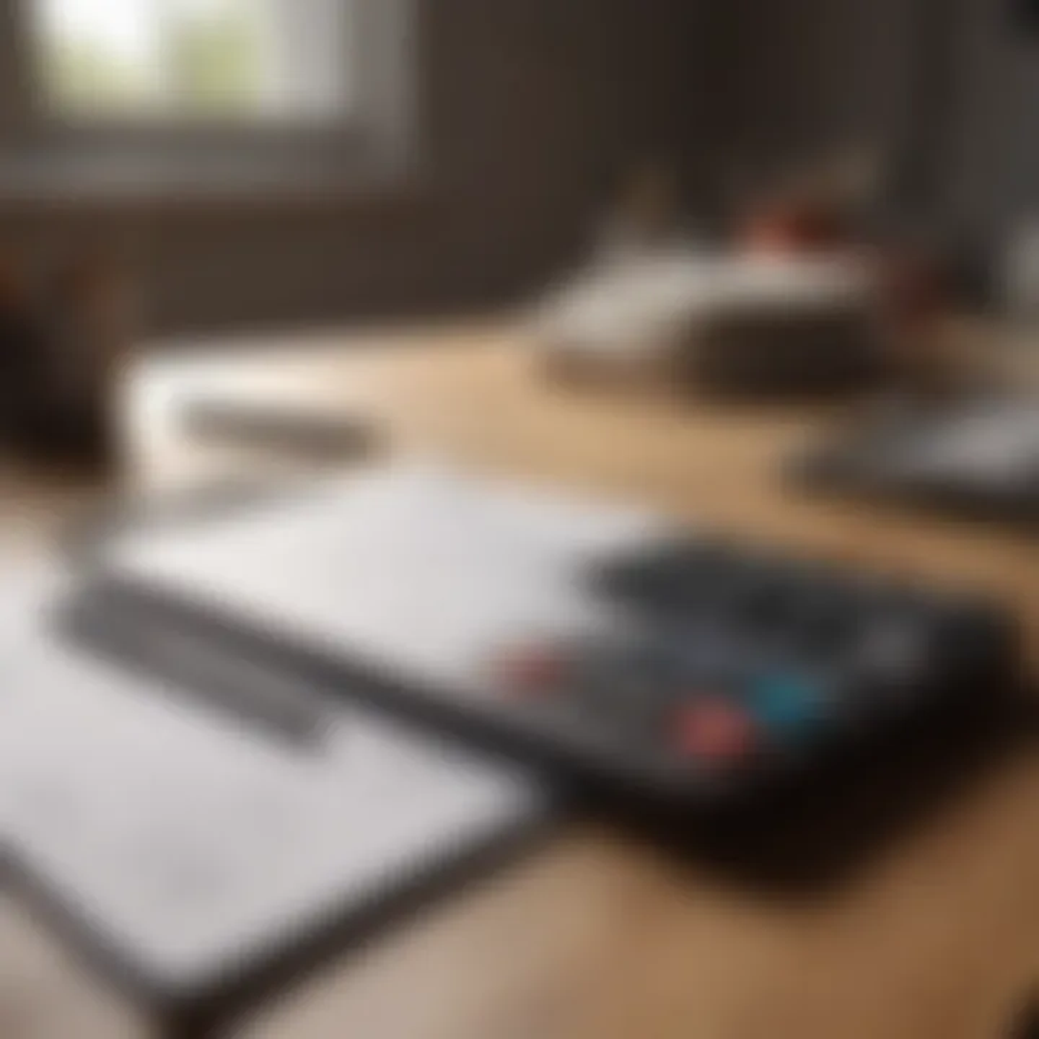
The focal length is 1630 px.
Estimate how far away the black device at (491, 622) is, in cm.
62.0
